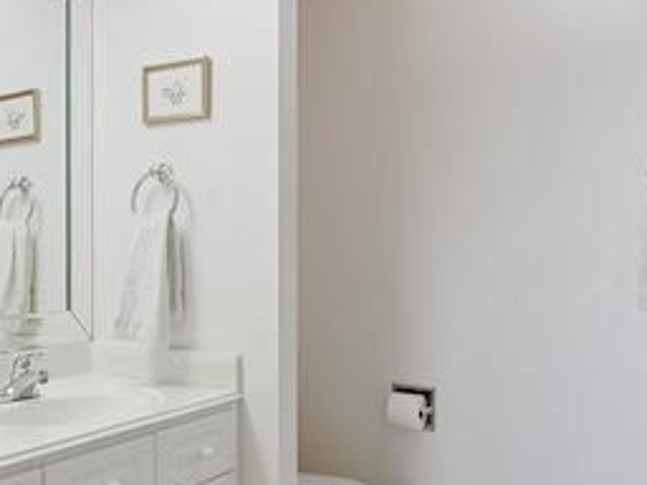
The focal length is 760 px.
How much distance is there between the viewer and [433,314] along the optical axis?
9.38 feet

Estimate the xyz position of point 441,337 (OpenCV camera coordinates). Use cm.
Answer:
(39, 34, 284)

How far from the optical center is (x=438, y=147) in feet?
9.38

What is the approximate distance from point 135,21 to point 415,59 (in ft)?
3.68

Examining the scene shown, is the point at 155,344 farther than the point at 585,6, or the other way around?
the point at 585,6

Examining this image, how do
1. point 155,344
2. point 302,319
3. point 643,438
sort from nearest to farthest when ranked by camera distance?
point 155,344 < point 643,438 < point 302,319

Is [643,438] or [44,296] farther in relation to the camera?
[643,438]

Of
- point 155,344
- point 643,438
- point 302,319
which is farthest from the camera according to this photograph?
point 302,319

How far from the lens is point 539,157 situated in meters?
2.72

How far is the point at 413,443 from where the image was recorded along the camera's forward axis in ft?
9.44

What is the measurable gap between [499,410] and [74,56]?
1.83m

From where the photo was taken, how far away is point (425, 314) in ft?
9.41

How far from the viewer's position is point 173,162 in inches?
83.2

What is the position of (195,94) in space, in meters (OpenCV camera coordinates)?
(-0.36, -0.41, 2.07)

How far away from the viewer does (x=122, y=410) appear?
1.82m

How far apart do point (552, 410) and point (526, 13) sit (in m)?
1.31

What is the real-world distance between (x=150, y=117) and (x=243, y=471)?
1021mm

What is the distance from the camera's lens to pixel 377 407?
9.58ft

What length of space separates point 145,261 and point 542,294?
4.46 ft

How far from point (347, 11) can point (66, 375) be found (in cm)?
174

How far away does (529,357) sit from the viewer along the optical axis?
273cm

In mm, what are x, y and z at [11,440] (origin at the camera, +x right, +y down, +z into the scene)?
(-620, 398, 1410)
